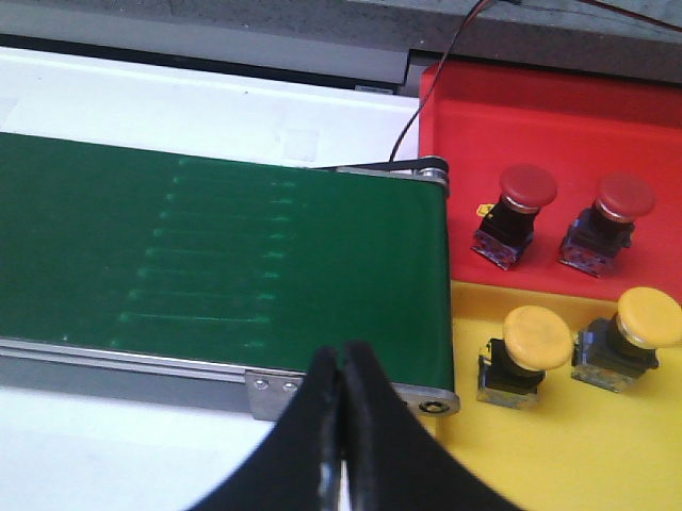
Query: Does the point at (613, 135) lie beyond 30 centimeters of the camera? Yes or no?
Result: yes
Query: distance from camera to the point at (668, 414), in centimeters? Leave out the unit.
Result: 34.5
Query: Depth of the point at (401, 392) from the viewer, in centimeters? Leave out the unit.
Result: 27.3
